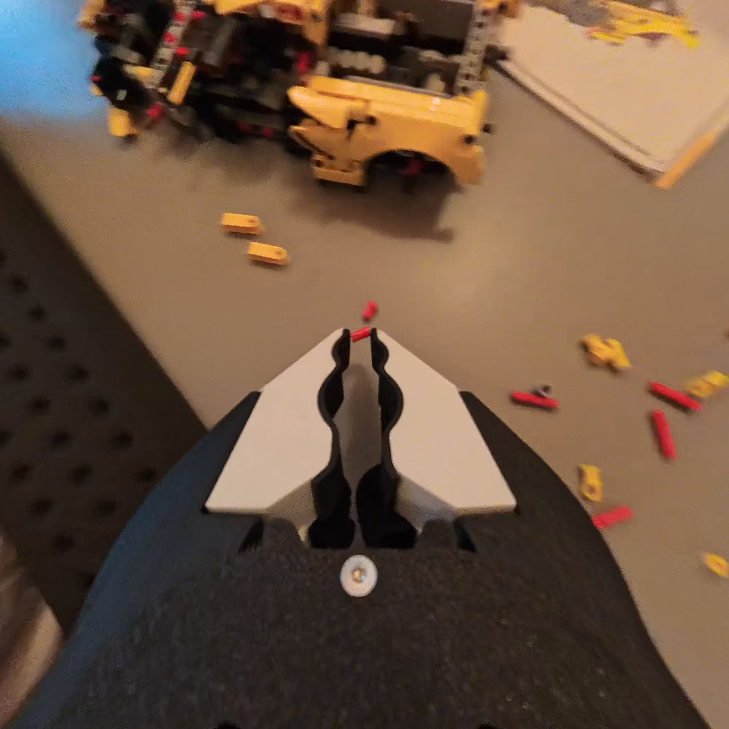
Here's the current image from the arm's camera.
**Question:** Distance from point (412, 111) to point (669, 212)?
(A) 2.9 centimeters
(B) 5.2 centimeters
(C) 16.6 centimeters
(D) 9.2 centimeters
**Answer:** (C)

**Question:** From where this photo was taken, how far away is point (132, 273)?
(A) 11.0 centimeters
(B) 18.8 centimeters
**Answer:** (B)

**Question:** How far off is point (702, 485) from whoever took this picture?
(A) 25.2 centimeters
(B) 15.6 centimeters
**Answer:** (B)

